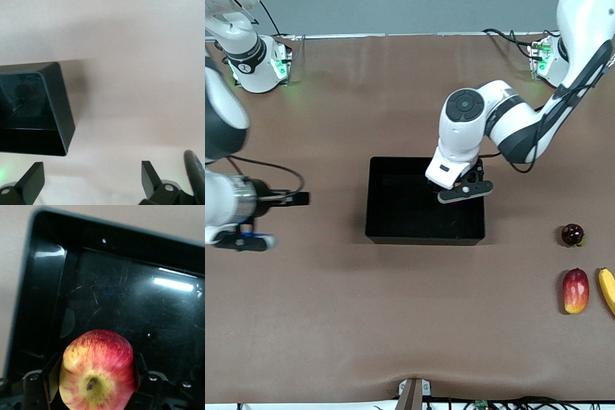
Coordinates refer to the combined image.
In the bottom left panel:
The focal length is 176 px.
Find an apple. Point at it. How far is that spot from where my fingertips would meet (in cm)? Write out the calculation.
Where the fingertips would meet: pixel (98, 369), depth ≈ 16.4 cm
Apple: pixel (98, 370), depth ≈ 13.5 cm
Forward = object depth - fingertip depth = 13.5 - 16.4 = -2.9 cm
Right of the fingertips ≈ 0.2 cm
Down from the fingertips ≈ -1.0 cm
Straight-line distance = √(forward² + right² + down²) = √((-2.9)² + 0.2² + (-1.0)²) = 3.1 cm
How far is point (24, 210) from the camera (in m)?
0.259
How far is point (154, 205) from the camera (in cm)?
25.4
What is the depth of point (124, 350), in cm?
14.7
